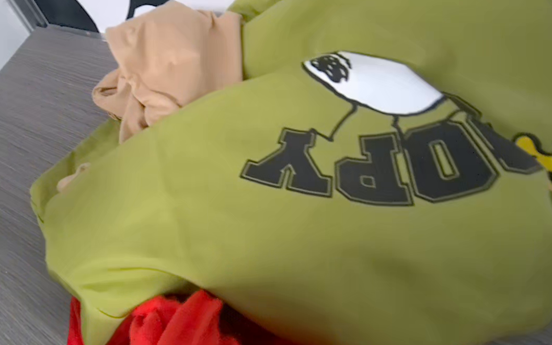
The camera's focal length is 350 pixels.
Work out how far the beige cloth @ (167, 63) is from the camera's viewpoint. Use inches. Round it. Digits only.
12
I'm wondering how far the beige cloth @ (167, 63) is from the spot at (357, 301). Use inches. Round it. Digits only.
9
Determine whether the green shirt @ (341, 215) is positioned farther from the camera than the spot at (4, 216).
No
